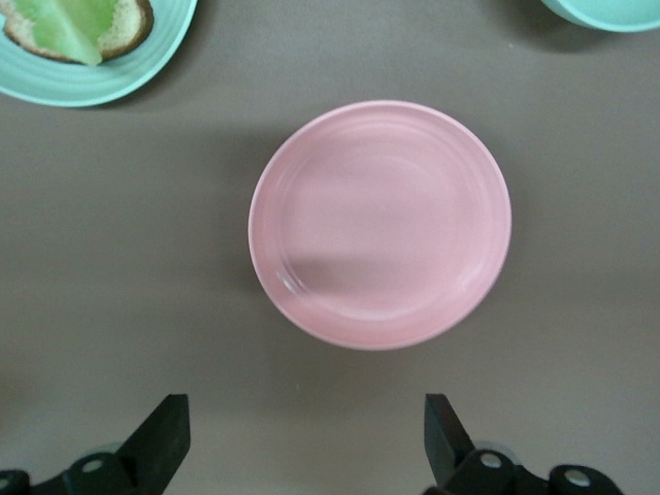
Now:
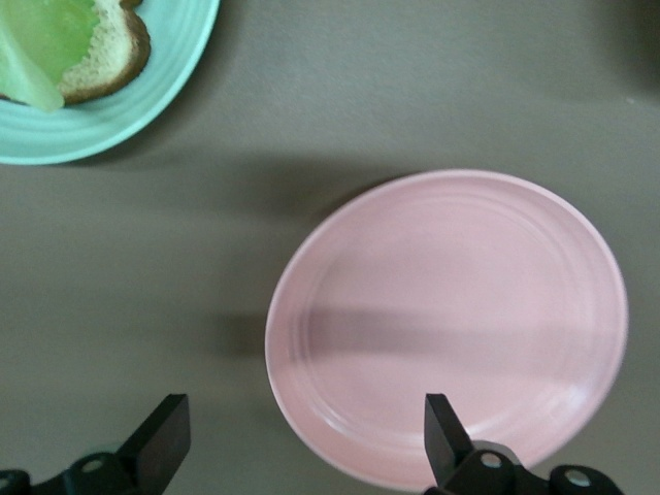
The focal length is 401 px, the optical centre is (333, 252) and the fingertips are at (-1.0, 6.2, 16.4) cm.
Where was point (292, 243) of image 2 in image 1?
[264, 168]
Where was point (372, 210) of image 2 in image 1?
[320, 135]
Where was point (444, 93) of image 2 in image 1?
[371, 44]
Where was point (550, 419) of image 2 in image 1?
[465, 292]
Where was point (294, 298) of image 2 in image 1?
[267, 211]
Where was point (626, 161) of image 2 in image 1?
[509, 92]
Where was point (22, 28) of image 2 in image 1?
[70, 6]
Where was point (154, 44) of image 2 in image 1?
[156, 15]
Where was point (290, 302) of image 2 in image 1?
[264, 214]
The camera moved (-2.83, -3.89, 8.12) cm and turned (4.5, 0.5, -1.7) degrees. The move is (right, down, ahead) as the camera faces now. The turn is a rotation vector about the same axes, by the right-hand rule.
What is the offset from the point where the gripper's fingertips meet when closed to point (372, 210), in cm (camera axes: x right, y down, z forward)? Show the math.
Same point in image 1: (320, 135)
Lens distortion: small
Without the rotation = (320, 135) rotated by (-4.5, -0.5, 1.7) degrees = (320, 168)
Disparity in x = 320 − 372 = -52 px
Pixels from centre = 320 − 333 = -13 px
Depth = (focal length × move right − pixels from centre × move ahead) / disparity = (401 × (-2.83) − (-13) × 8.12) / (-52) = (-1134.83 − (-105.56)) / (-52) = -1029.27 / (-52) = 19.8 cm
Right of the camera = (x − centre x) × depth / focal length = (372 − 333) × 19.8 / 401 = 1.9 cm
Down from the camera = (y − centre y) × depth / focal length = (210 − 252) × 19.8 / 401 = -2.1 cm
From the fingertips = (right, down, depth) − fingertips = (1.9, -2.1, 19.8) − (-1.0, 6.2, 16.4) = (2.9, -8.3, 3.4) cm
If I closed now, would that point be between the fingertips? no
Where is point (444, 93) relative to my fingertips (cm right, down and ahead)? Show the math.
Same point in image 1: (371, 44)
Lens distortion: small
Without the rotation = (371, 44) rotated by (-4.5, -0.5, 1.7) degrees = (372, 84)
Disparity in x = 372 − 444 = -72 px
Pixels from centre = 372 − 333 = 39 px
Depth = (focal length × move right − pixels from centre × move ahead) / disparity = (401 × (-2.83) − 39 × 8.12) / (-72) = (-1134.83 − 316.68) / (-72) = -1451.51 / (-72) = 20.2 cm
Right of the camera = (x − centre x) × depth / focal length = (444 − 333) × 20.2 / 401 = 5.6 cm
Down from the camera = (y − centre y) × depth / focal length = (93 − 252) × 20.2 / 401 = -8.0 cm
From the fingertips = (right, down, depth) − fingertips = (5.6, -8.0, 20.2) − (-1.0, 6.2, 16.4) = (6.6, -14.2, 3.8) cm
If I closed now, would that point be between the fingertips? no
